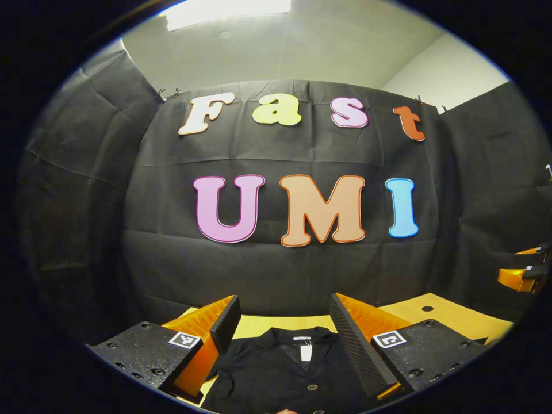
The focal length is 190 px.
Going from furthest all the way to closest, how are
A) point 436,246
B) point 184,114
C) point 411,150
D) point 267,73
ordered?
point 267,73 > point 184,114 > point 411,150 > point 436,246

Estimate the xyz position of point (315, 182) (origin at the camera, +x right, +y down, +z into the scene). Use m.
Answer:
(0.147, -0.105, 0.665)

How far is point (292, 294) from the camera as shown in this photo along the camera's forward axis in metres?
0.619

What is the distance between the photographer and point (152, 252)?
66.1 centimetres

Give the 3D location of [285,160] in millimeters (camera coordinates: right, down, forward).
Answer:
(36, -208, 699)

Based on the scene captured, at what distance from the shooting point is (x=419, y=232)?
23.24 inches

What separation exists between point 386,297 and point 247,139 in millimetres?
989

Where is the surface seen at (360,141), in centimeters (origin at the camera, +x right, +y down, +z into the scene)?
(36.2, -32.4, 68.0)

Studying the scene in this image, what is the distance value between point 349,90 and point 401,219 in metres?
0.805

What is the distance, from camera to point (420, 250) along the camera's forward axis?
1.897 feet

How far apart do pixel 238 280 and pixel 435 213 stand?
89.0cm

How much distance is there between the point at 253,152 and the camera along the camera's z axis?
2.366 ft

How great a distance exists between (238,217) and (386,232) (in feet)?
1.935

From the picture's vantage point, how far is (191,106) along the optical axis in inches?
31.89

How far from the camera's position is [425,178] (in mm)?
598

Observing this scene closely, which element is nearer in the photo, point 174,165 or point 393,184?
point 393,184

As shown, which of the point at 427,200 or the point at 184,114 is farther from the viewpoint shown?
the point at 184,114

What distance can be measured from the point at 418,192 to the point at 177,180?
1071 millimetres

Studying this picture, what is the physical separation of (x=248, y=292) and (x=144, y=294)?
1.824 ft

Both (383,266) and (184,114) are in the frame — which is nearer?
(383,266)

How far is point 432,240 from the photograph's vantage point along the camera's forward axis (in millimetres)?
558

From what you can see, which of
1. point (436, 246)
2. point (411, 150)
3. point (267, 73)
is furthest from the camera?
point (267, 73)

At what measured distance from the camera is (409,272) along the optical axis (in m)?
0.581
